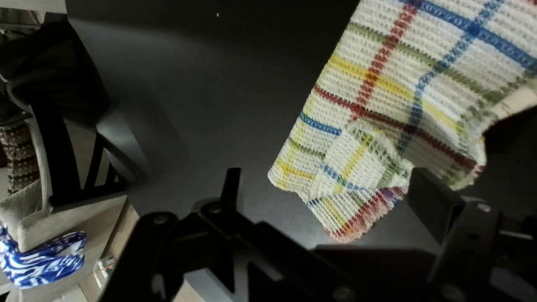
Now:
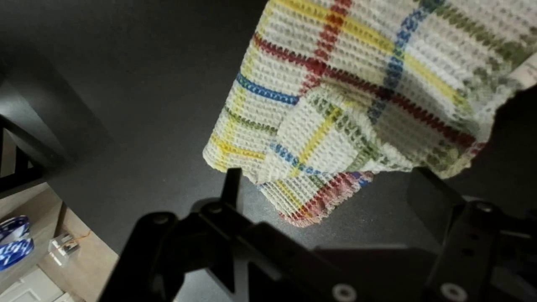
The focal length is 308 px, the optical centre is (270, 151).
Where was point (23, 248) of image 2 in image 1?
[75, 263]
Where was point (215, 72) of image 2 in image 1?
[282, 110]
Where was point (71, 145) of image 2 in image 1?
[156, 164]
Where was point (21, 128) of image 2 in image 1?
[118, 148]
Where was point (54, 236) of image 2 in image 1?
[101, 257]
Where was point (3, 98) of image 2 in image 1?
[110, 123]
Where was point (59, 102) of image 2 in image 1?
[155, 128]
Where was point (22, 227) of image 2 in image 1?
[79, 242]
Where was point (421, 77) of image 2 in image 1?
[435, 117]
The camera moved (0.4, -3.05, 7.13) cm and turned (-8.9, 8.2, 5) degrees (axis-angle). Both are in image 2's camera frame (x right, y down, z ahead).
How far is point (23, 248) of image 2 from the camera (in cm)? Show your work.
Match in image 1: (75, 263)
Lens distortion: small
Without the rotation = (75, 263) rotated by (8.9, -8.2, -5) degrees = (28, 239)
Shift in y = 239 - 248 = -9 px, too small to triangulate
Depth ≈ 195.4 cm
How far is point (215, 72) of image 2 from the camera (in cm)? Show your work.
Match in image 1: (282, 110)
Lens distortion: small
Without the rotation = (282, 110) rotated by (8.9, -8.2, -5) degrees = (231, 61)
Shift in x = 231 - 215 = 16 px
Pixels from centre = 231 - 270 = -39 px
Depth = (focal length × move right - pixels from centre × move ahead) / shift = (308 × 0.4 - (-39) × 7.13) / 16 = (123.2 - (-278.07)) / 16 = 401.27 / 16 = 25.1 cm
